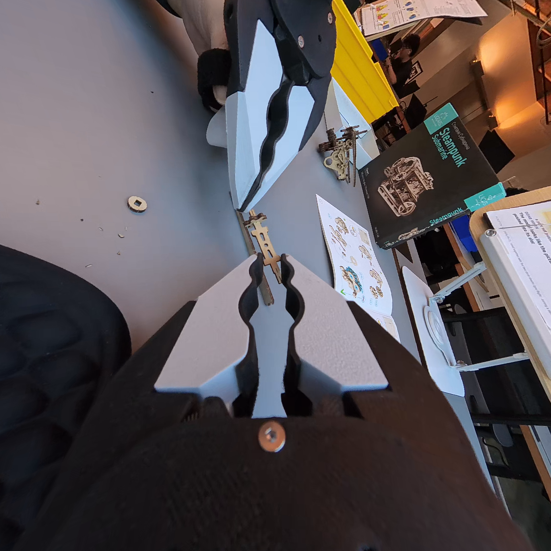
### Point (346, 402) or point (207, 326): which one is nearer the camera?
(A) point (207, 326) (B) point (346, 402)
B

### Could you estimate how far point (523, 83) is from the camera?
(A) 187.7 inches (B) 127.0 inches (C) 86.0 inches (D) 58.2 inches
A

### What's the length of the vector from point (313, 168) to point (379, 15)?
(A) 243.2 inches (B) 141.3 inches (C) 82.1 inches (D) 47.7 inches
D

